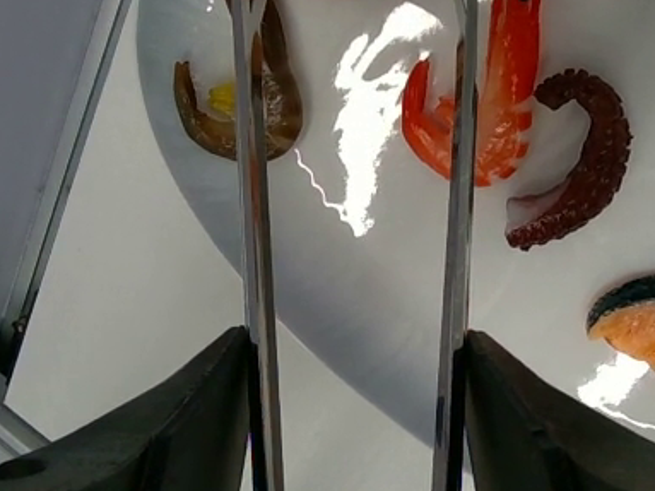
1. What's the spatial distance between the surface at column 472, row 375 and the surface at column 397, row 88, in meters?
They're about 0.133 m apart.
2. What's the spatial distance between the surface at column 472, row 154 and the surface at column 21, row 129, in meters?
They're about 0.251 m apart.
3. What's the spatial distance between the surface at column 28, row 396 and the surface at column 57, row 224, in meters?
They're about 0.122 m apart.
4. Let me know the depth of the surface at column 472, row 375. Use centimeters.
Roughly 13.2 cm.
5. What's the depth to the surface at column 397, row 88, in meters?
0.236 m from the camera.
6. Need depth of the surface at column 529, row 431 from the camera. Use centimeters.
8.7 cm from the camera.
